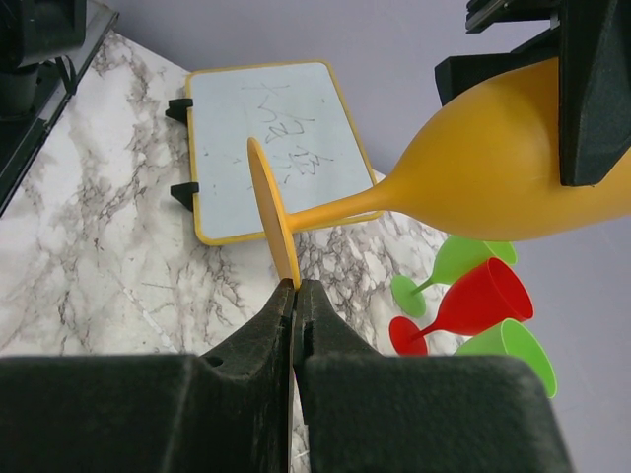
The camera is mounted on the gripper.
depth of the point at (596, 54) ~5.0 in
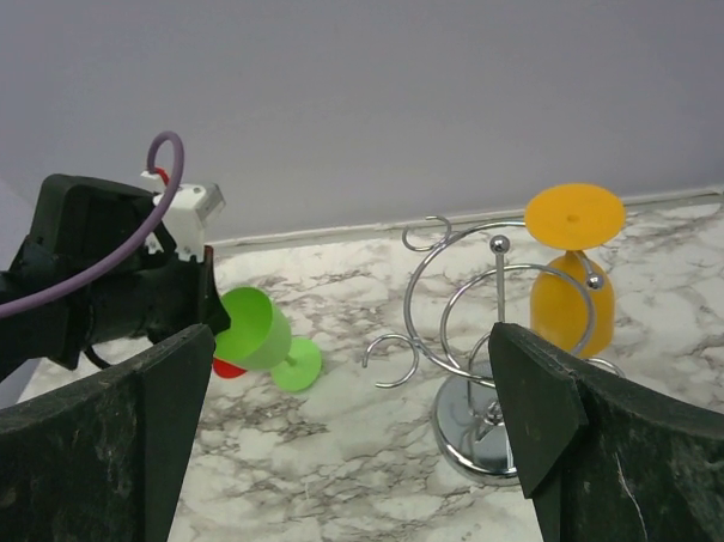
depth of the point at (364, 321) ~27.1 in
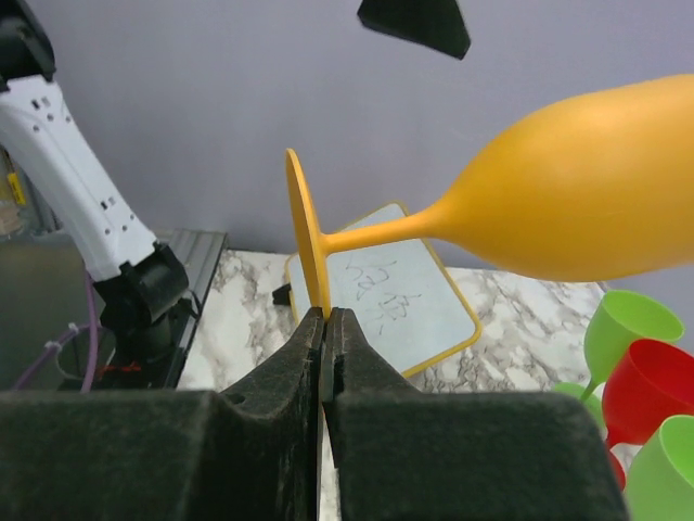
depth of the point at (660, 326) ~18.7 in
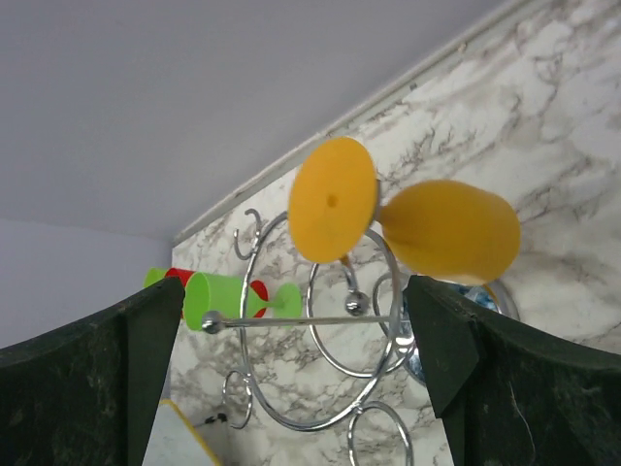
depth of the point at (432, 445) ~16.7 in
